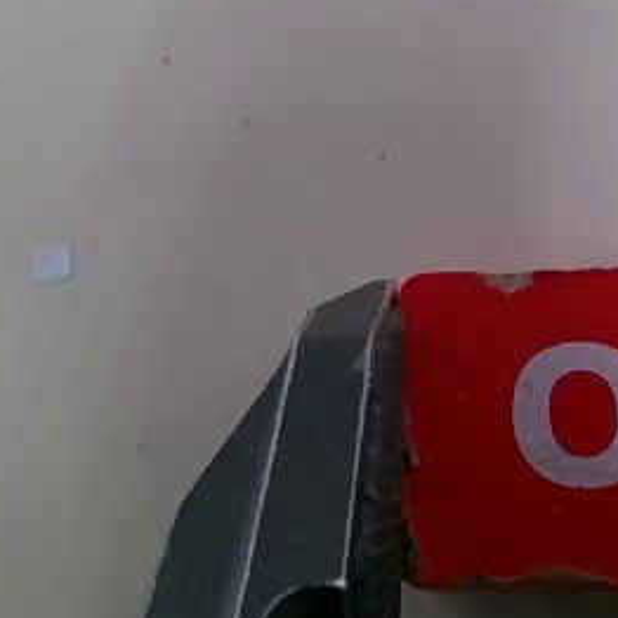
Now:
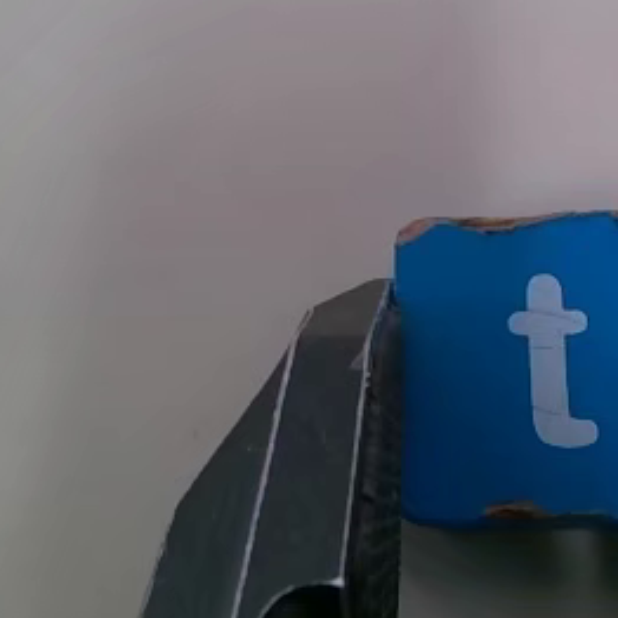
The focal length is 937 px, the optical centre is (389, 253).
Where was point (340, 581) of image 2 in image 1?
on the gripper
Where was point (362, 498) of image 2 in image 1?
on the gripper
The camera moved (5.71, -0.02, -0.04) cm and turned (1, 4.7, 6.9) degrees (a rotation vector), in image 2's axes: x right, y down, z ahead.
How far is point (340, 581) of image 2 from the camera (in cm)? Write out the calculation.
In image 1: it moves with the camera, so can't triangulate
Depth by eye ≈ 6.1 cm
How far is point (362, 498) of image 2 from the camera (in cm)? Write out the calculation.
In image 1: it moves with the camera, so can't triangulate
Depth by eye ≈ 6.8 cm
